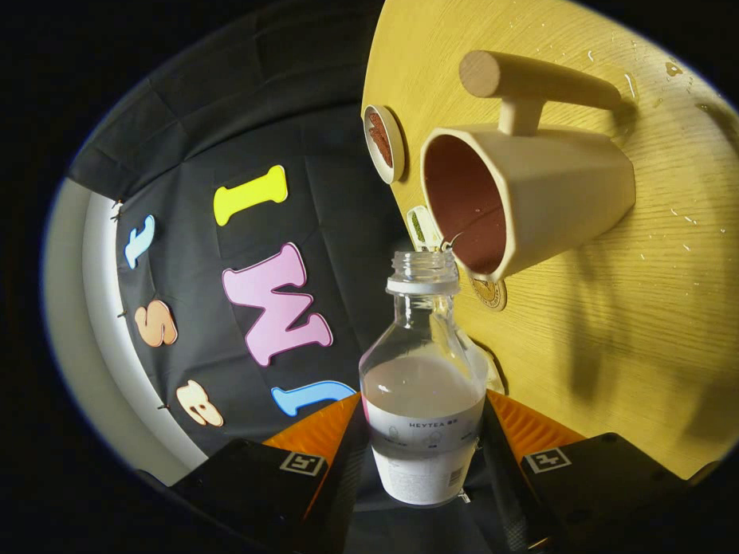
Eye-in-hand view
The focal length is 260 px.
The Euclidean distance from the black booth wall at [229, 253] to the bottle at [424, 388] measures 838 mm.
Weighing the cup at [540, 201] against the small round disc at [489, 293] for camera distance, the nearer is the cup.
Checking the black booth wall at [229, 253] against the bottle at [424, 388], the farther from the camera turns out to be the black booth wall.
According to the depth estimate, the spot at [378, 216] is 749 mm from the camera.
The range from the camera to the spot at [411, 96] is 327 mm.
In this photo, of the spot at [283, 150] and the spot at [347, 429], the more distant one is the spot at [283, 150].
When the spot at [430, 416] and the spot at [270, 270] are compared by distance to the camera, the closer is the spot at [430, 416].
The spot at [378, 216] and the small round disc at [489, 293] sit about 502 mm from each other.
